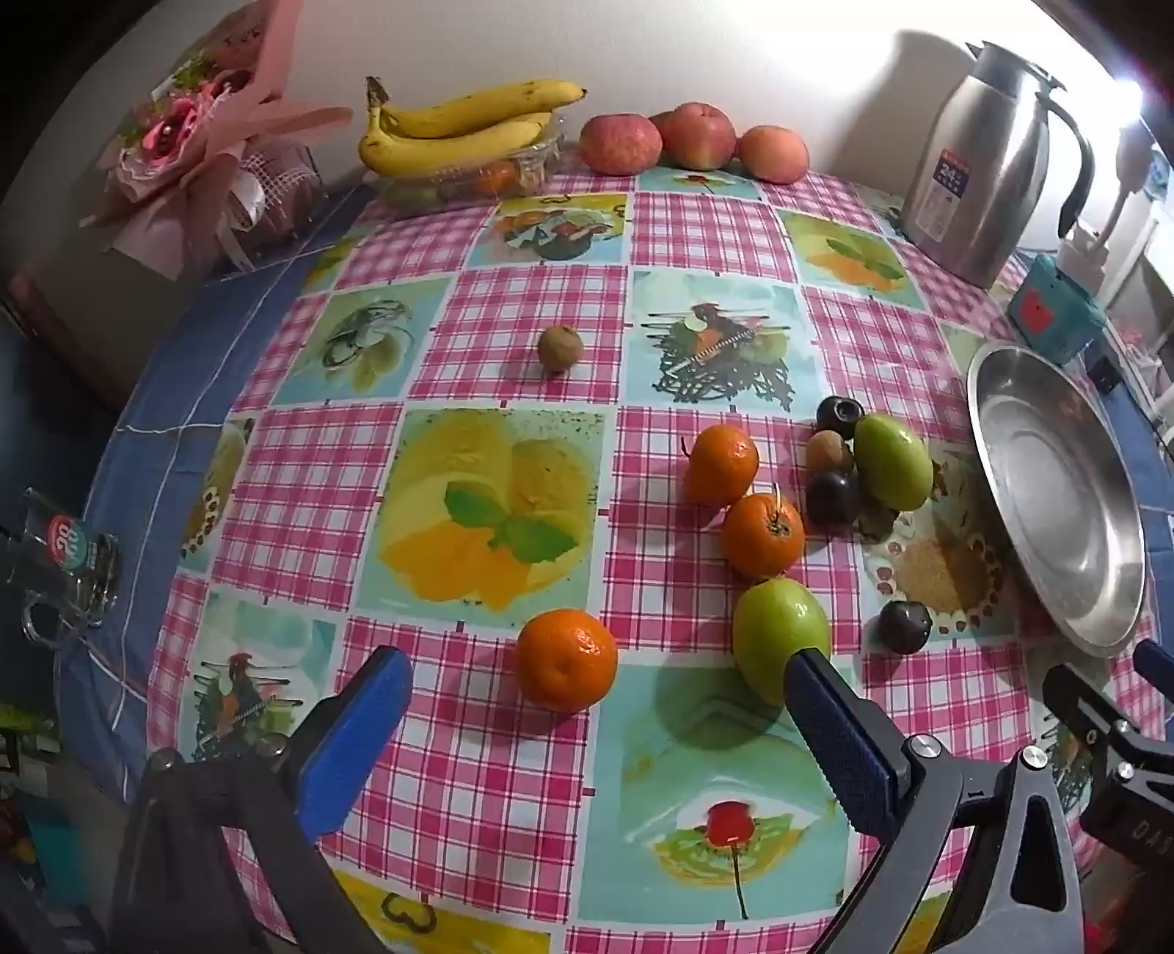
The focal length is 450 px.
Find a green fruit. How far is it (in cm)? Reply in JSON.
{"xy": [780, 621], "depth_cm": 15.1}
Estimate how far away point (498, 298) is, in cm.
27.4
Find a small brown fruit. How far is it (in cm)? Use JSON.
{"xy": [560, 346], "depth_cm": 22.6}
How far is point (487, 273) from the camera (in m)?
0.285
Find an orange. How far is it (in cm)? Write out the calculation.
Pixel: (564, 654)
Edges: (514, 660), (617, 660)
Size in the image = 617 - 514 = 103 px
Real size ≈ 3.7 cm
Depth = focal length × real size / size in the image = 450 × 3.7 / 103 = 16.2 cm
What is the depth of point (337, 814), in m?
0.061
